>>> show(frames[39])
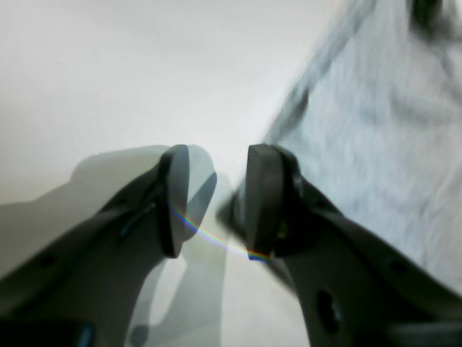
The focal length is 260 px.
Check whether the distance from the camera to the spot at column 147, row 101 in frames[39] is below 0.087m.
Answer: no
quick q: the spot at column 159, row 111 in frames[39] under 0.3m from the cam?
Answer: yes
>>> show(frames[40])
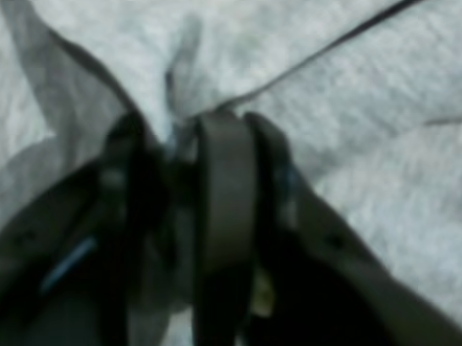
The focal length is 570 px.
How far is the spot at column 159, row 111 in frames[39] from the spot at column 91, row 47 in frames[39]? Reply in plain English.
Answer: Around 0.047m, point to point.
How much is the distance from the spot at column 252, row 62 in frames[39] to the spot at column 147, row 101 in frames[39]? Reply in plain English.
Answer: 0.080m
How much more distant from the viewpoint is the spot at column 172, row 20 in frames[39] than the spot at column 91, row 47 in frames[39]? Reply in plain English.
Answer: Around 0.021m deeper.
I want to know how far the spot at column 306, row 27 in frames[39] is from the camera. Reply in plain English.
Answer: It's about 0.207m away.
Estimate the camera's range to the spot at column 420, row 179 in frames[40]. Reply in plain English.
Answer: It's roughly 0.148m from the lens.
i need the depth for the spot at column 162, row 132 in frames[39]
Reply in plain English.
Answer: The camera is 0.155m from the spot at column 162, row 132 in frames[39].
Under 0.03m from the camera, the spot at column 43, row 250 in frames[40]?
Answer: no
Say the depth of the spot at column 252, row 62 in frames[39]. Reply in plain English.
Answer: Roughly 0.184m.
